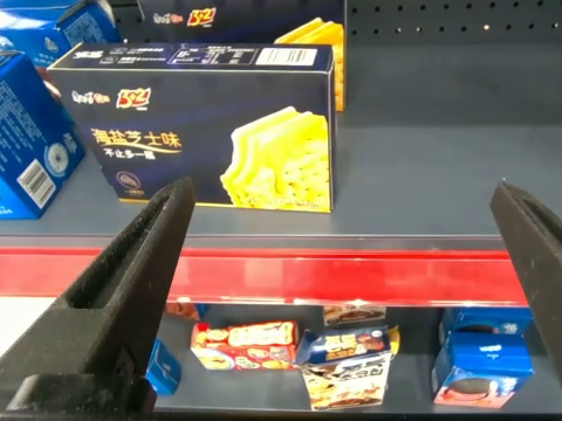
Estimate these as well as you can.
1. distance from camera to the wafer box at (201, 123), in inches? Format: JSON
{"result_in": 9.0}
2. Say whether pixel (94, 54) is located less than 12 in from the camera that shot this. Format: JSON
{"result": true}
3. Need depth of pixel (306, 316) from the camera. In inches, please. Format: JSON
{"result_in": 24.6}
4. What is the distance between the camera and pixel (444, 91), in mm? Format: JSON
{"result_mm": 354}
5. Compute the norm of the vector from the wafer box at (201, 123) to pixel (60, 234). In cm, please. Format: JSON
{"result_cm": 13.5}
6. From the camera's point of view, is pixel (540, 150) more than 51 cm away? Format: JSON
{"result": false}
